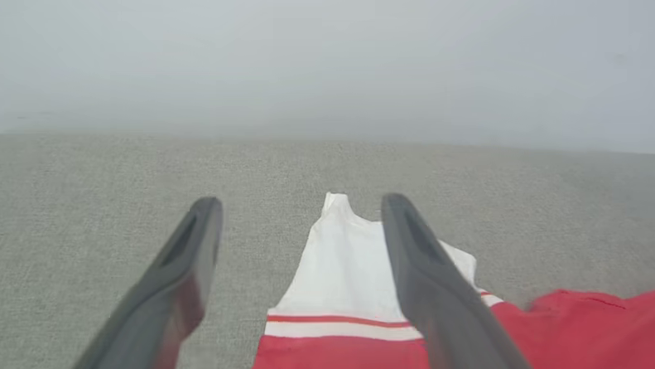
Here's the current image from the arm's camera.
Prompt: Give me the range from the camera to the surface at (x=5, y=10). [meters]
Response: Somewhere near 0.478 m.

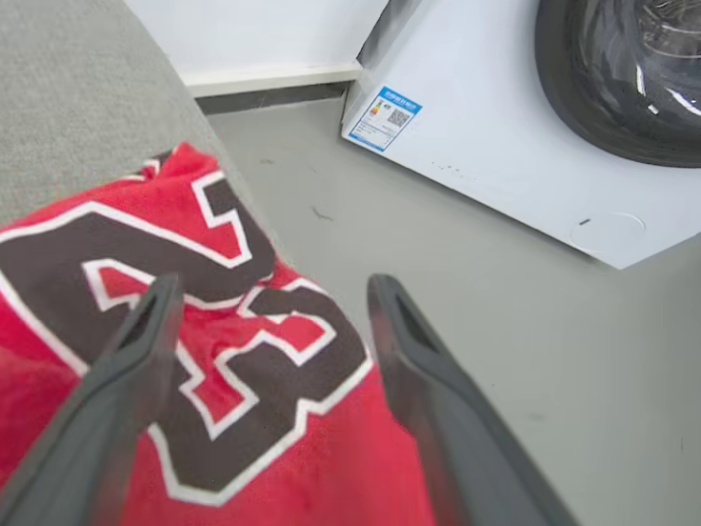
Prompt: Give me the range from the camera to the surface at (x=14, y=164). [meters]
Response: Somewhere near 0.158 m.

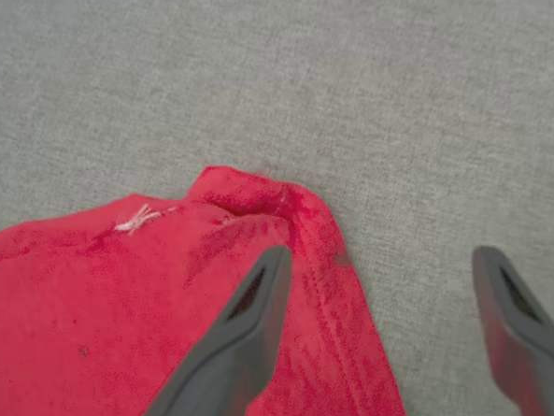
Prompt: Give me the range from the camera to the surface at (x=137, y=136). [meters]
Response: Somewhere near 0.218 m.

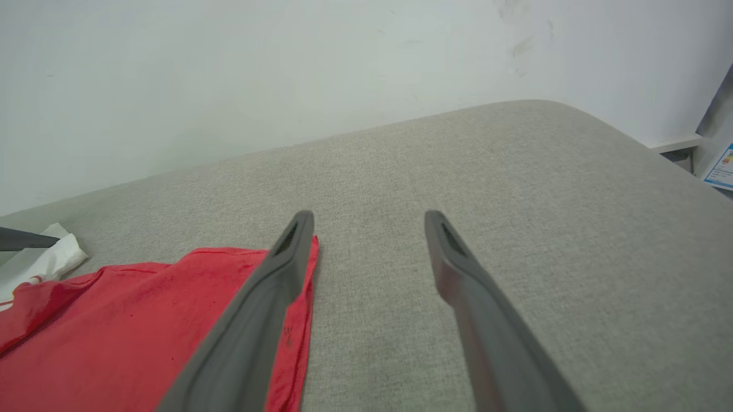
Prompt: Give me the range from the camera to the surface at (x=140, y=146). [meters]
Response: Somewhere near 0.572 m.

